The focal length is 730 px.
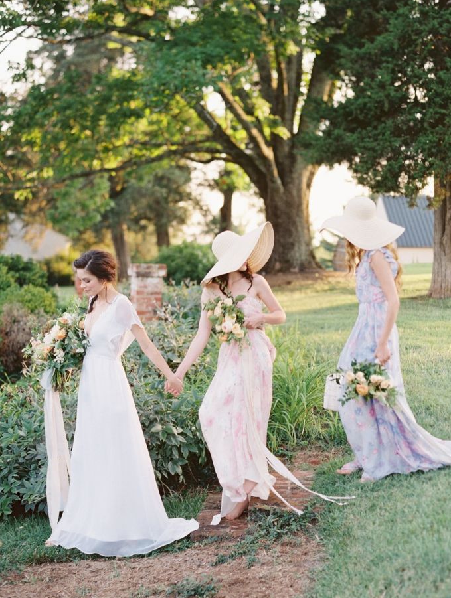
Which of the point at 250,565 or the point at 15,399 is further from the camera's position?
the point at 15,399

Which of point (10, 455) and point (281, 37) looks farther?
point (281, 37)

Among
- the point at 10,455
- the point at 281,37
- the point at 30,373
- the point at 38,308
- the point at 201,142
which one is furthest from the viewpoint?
the point at 201,142

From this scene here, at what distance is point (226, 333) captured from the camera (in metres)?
5.24

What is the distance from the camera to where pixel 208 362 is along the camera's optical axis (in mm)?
8631

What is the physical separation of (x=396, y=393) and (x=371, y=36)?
13.4 metres

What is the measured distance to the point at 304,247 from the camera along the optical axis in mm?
20932

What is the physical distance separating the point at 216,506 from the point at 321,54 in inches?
589

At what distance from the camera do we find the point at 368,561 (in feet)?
13.6

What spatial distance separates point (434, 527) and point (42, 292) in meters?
12.2

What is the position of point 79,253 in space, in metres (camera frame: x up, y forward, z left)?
(2.31, 36.73, 7.37)

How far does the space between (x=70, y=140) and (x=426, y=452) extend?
16003 mm

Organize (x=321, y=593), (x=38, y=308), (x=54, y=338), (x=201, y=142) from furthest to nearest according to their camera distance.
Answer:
(x=201, y=142), (x=38, y=308), (x=54, y=338), (x=321, y=593)

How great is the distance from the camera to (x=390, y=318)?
5.27 meters

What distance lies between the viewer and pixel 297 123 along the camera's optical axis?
21893 millimetres

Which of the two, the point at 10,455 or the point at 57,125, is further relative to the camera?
the point at 57,125

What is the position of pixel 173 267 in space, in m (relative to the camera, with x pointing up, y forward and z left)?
(0.85, 19.93, 1.44)

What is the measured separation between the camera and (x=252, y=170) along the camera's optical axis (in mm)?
21551

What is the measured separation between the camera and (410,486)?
5023 millimetres

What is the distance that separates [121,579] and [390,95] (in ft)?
39.1

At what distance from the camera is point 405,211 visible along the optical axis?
2149 inches

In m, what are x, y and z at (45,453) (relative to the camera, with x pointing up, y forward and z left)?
(-1.35, 6.33, 1.57)

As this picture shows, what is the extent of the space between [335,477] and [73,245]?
1319 inches
